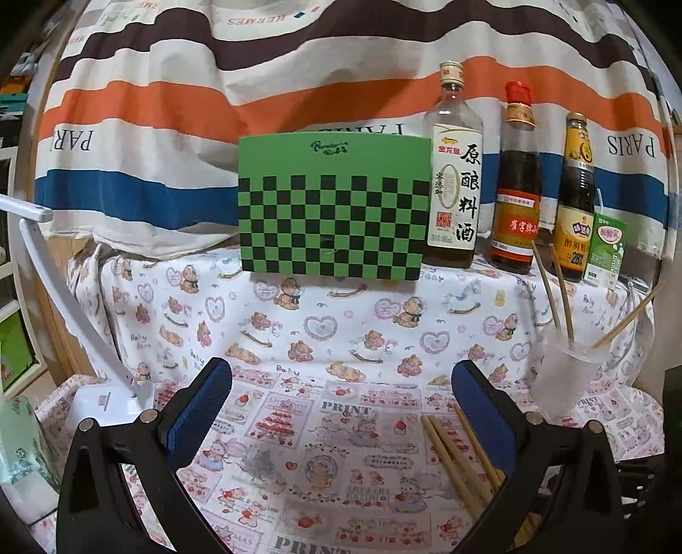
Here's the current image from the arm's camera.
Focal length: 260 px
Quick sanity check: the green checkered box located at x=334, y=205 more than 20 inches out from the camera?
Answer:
No
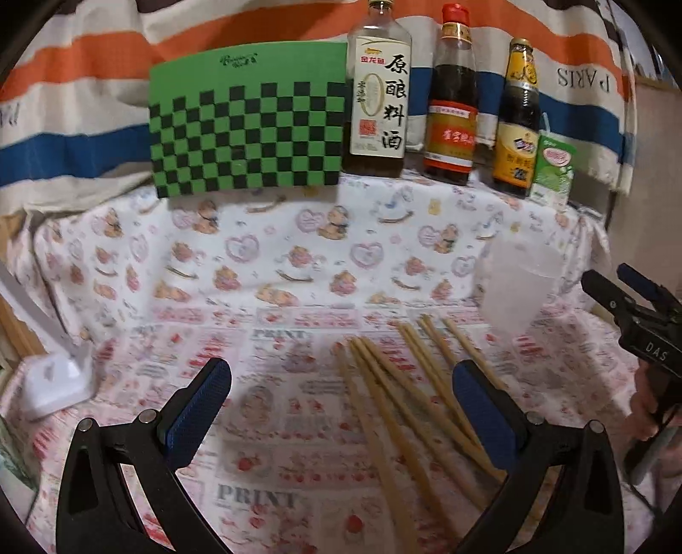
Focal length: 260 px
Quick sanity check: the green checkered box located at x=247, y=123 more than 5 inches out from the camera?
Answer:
Yes
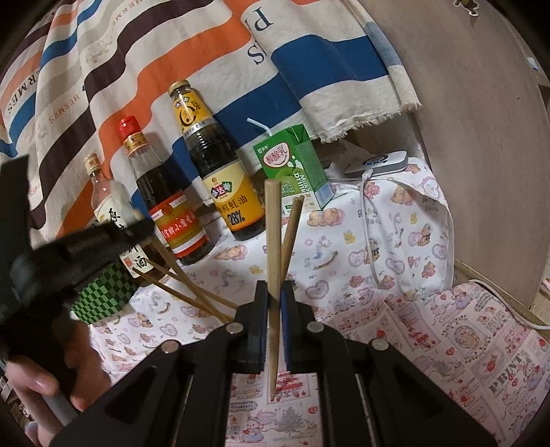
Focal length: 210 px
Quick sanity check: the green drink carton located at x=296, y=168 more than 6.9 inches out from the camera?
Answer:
Yes
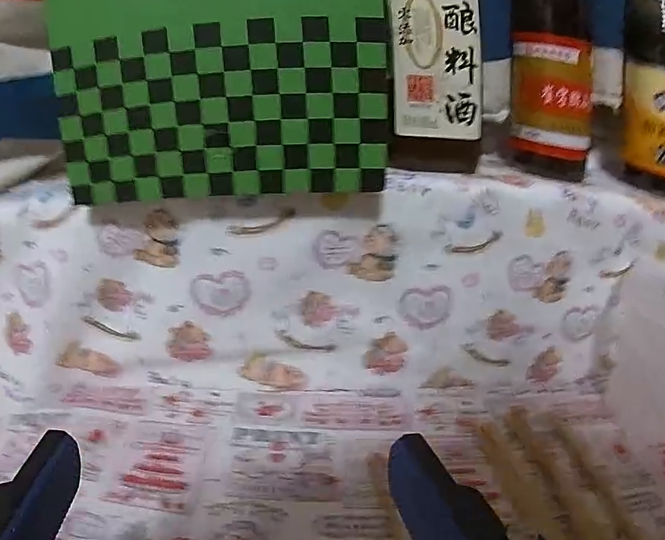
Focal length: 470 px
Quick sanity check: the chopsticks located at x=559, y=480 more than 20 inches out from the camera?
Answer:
No
